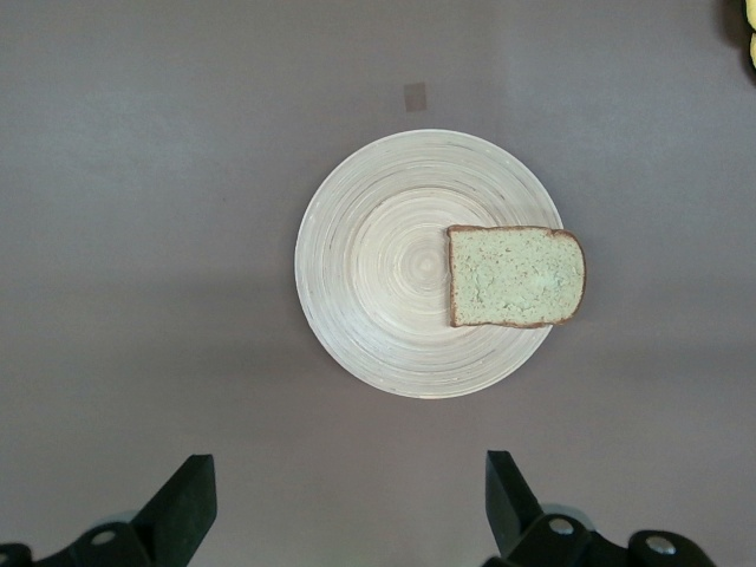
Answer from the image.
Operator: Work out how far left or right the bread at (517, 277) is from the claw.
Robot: 15.8 cm to the right
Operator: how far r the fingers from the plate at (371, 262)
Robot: Roughly 38.9 cm
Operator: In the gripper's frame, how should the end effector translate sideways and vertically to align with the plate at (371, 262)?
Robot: 0.2 cm to the left / 5.9 cm up
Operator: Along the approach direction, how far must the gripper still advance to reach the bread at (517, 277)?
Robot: Roughly 33.9 cm
